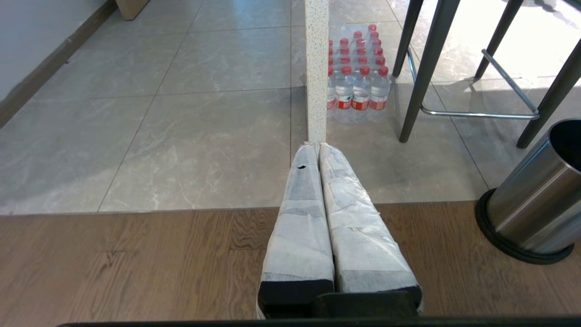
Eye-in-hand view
Looking at this photo, what's the depth of the surface at (392, 161)?
Answer: Its depth is about 1002 mm.
Work out how far the white table leg is from the camera's viewpoint.
Answer: Roughly 555 mm.
What's the camera's distance to the surface at (253, 47)?
Answer: That's 1599 mm.
Can the camera see the wood floor right now? Answer yes or no.
Answer: Yes
